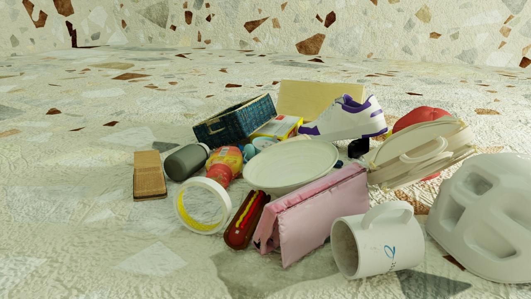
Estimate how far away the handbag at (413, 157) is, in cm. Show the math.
Endpoints: (367, 175), (470, 128)
Physical span ≈ 19.9 cm
Apparent span = √((470 - 367)² + (175 - 128)²) = 113 px
Focal length ≈ 380 px
Depth = focal length × physical span / apparent span = 380 × 19.9 / 113 = 66.9 cm
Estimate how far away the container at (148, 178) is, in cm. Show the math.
Endpoints: (150, 150), (150, 199)
Physical span ≈ 9.6 cm
Apparent span = 199 - 150 = 49 px
Depth = focal length × physical span / apparent span = 380 × 9.6 / 49 = 74.4 cm
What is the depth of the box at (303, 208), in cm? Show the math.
Endpoints: (253, 245), (366, 173)
Physical span ≈ 21.3 cm
Apparent span = √((366 - 253)² + (245 - 173)²) = 134 px
Depth = focal length × physical span / apparent span = 380 × 21.3 / 134 = 60.4 cm
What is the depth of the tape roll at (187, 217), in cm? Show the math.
Endpoints: (173, 204), (231, 204)
Physical span ≈ 9.2 cm
Apparent span = 231 - 173 = 58 px
Depth = focal length × physical span / apparent span = 380 × 9.2 / 58 = 60.3 cm
